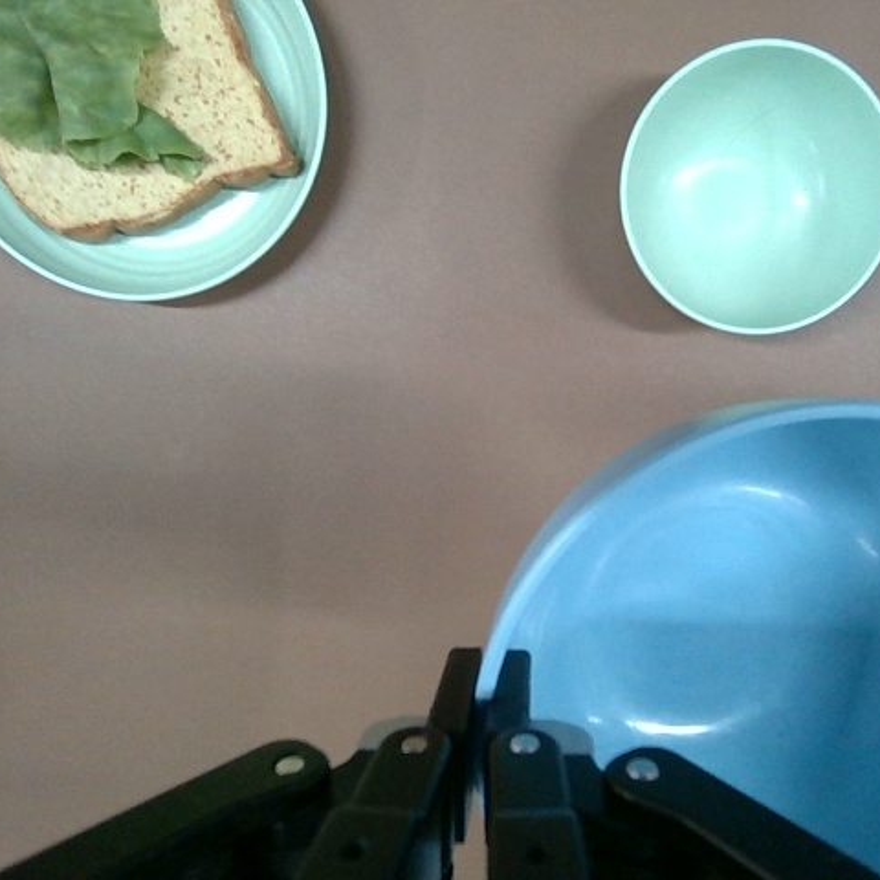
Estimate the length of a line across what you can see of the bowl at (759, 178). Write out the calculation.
Physical size ≈ 13.5 cm
Edges: (760, 39), (760, 332)
Size in the image = 332 - 39 = 293 px
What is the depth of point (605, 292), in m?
0.396
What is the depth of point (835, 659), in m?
0.193
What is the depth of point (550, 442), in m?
0.408
